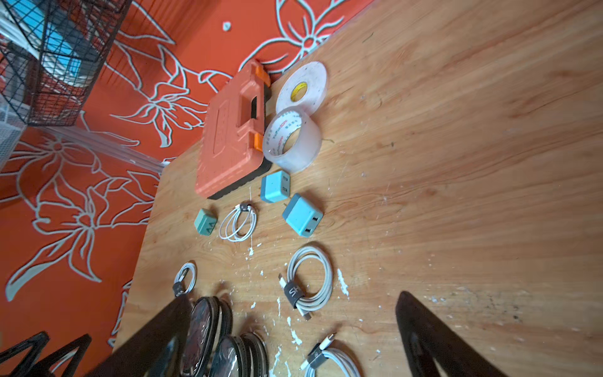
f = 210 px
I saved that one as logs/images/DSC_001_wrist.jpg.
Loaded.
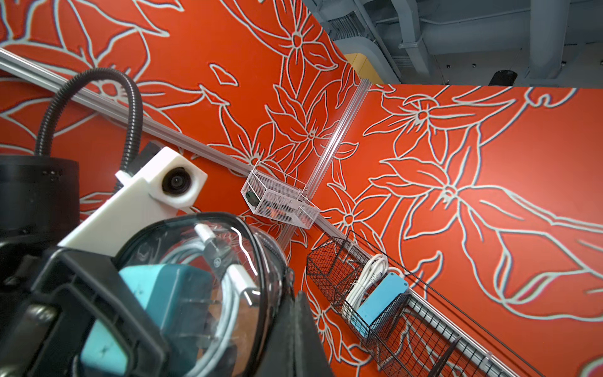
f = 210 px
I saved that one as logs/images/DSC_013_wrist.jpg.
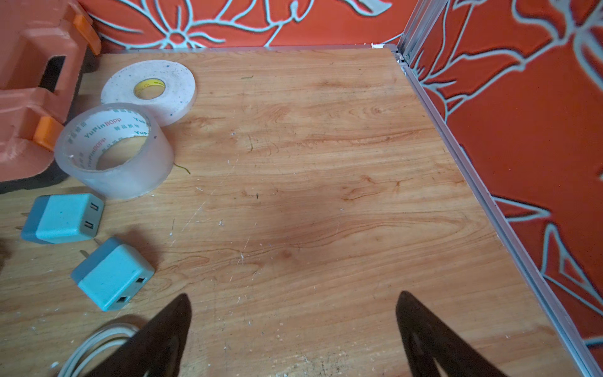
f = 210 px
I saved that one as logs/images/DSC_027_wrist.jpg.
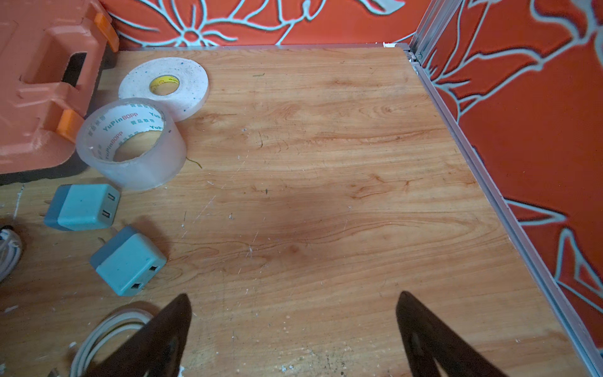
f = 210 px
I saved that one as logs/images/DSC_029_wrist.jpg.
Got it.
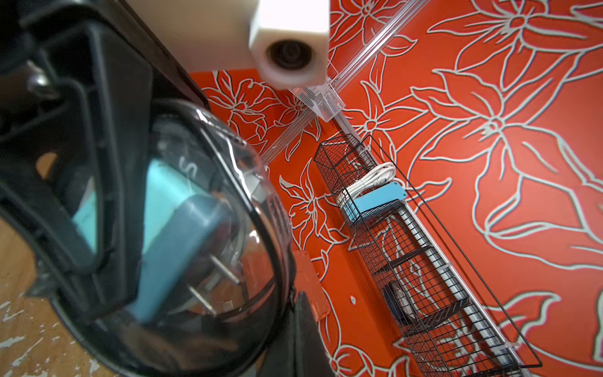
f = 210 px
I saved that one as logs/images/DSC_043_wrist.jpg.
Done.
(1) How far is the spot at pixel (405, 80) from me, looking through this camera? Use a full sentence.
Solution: From where the picture was taken, the spot at pixel (405, 80) is about 658 mm away.
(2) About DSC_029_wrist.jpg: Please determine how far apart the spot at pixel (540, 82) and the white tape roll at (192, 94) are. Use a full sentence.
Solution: The actual distance between the spot at pixel (540, 82) and the white tape roll at (192, 94) is close to 477 mm.
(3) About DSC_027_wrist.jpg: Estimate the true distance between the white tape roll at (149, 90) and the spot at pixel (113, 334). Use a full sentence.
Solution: The distance separating the white tape roll at (149, 90) and the spot at pixel (113, 334) is roughly 289 mm.
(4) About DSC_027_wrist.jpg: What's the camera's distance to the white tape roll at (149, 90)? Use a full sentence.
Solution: Seen from the camera, the white tape roll at (149, 90) lies at a depth of 313 mm.
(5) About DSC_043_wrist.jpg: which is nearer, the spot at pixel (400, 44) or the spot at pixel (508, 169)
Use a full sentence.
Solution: For the spot at pixel (400, 44) versus the spot at pixel (508, 169), closer to the camera is the spot at pixel (508, 169).
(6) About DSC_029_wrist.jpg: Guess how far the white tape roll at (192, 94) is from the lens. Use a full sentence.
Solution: The white tape roll at (192, 94) is at a depth of 310 mm.
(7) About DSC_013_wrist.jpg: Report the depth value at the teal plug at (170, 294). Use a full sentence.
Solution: The teal plug at (170, 294) is at a depth of 105 mm.
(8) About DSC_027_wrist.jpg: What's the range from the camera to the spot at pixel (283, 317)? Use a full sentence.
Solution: The spot at pixel (283, 317) appears at a camera distance of 204 mm.
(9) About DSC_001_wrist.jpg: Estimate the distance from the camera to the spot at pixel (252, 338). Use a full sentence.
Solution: The spot at pixel (252, 338) has a depth from the camera of 291 mm.
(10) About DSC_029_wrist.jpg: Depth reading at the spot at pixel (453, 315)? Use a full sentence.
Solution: The camera depth at the spot at pixel (453, 315) is 216 mm.
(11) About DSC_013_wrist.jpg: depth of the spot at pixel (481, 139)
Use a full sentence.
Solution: The range from the camera to the spot at pixel (481, 139) is 530 mm.
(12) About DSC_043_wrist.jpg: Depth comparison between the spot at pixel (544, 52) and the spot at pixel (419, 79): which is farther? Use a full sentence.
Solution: Of the spot at pixel (544, 52) and the spot at pixel (419, 79), the one sitting further away is the spot at pixel (419, 79).
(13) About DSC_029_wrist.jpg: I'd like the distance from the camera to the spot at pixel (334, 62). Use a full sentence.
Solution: The camera is separated from the spot at pixel (334, 62) by 391 mm.
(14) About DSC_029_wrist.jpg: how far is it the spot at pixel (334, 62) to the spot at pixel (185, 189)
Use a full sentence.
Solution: The straight-line distance between the spot at pixel (334, 62) and the spot at pixel (185, 189) is 328 mm.
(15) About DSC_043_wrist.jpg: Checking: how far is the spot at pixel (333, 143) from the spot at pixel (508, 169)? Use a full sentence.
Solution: The 3D distance between the spot at pixel (333, 143) and the spot at pixel (508, 169) comes to 469 mm.
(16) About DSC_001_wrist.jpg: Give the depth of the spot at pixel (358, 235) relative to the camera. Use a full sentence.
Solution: The camera depth at the spot at pixel (358, 235) is 260 mm.
